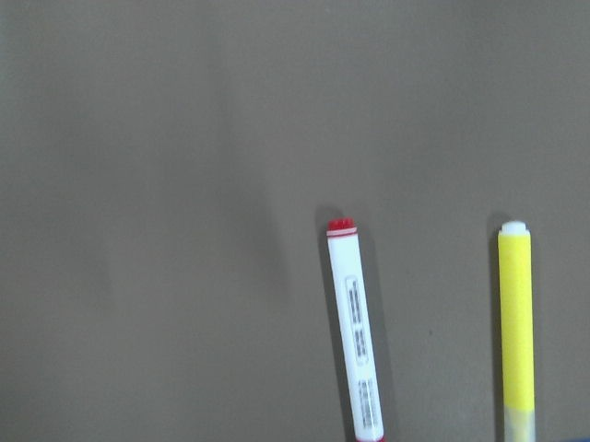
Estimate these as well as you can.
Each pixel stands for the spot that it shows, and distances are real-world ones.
Q: What's the as-the-crow-flies distance from the point at x=558, y=359 to the point at x=345, y=263?
A: 129 mm.
Q: Estimate depth: the point at x=90, y=312.
A: 216 mm.
Q: Distance of the point at x=221, y=349 from the lens?
A: 220 mm.
Q: Report the depth value at the point at x=544, y=371.
A: 227 mm.
Q: What distance is the point at x=536, y=113 from the camera at?
A: 222 mm.
